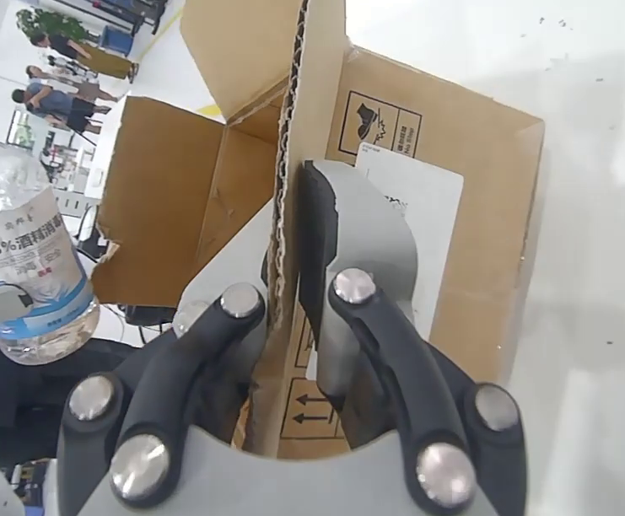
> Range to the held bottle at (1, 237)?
9.4 inches
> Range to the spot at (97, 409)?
2.8 inches
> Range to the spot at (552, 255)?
12.2 inches
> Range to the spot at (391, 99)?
7.5 inches
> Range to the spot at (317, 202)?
4.4 inches
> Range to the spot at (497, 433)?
2.8 inches
